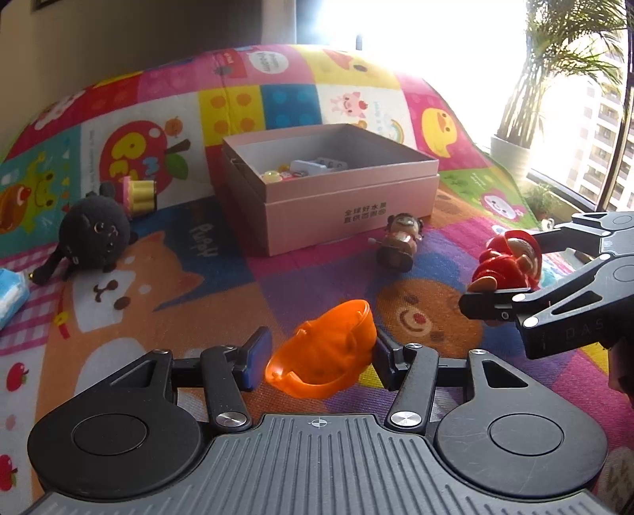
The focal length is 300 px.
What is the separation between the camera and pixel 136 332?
0.607ft

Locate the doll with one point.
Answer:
(509,263)

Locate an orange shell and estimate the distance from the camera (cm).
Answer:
[323,358], 12.1 cm

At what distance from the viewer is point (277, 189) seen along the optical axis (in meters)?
0.227

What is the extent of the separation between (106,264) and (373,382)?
0.257 metres

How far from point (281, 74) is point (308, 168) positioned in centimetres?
21.8

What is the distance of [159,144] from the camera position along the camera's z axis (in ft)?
1.187

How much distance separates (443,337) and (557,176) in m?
2.012

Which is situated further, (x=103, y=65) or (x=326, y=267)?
(x=103, y=65)

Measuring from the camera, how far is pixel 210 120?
0.387m

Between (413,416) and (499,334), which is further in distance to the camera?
(499,334)

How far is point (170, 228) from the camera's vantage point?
30.2 centimetres

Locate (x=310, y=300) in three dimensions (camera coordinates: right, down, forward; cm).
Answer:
(-0.5, 2.8, 21.8)

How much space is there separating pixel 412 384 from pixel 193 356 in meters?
0.148

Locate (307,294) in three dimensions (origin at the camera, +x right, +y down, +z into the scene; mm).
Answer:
(-7, 24, 224)

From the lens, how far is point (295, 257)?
26.0 centimetres

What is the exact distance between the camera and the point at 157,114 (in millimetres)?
356

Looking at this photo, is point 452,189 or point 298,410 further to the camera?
point 452,189

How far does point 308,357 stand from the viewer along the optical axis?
0.123 metres
